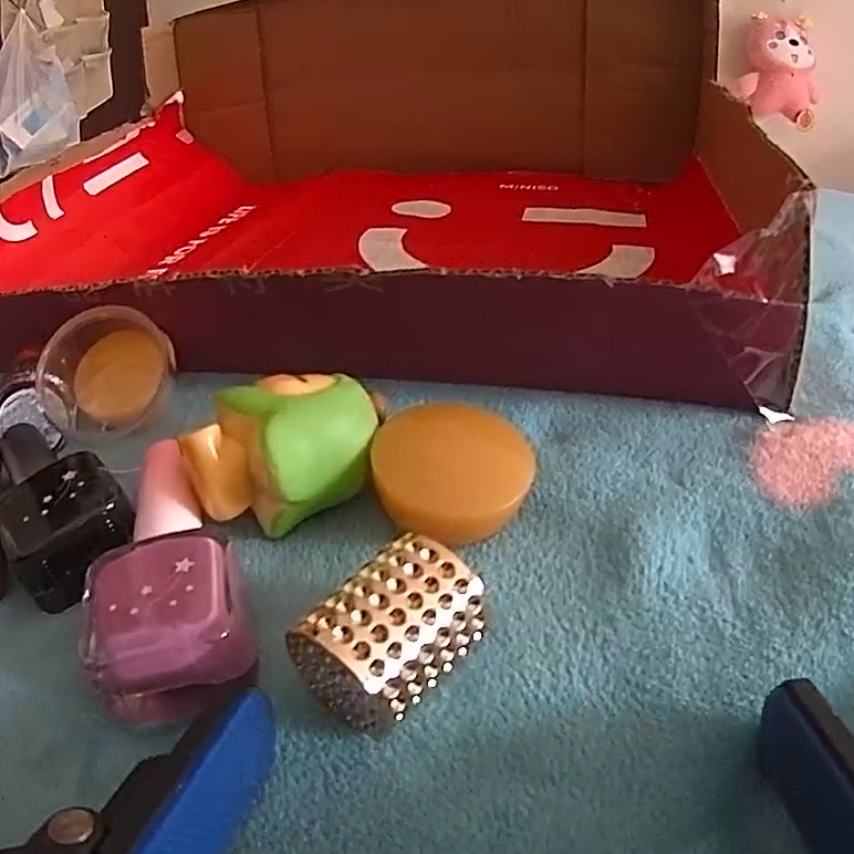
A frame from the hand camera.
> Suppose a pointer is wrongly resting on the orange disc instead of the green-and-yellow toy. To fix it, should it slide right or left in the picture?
left
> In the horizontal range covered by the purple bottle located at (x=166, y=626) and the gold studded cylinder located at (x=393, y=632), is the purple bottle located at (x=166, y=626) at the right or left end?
left
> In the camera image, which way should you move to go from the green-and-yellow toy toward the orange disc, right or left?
right
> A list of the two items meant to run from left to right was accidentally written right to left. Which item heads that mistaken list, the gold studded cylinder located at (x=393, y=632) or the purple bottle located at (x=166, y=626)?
the gold studded cylinder
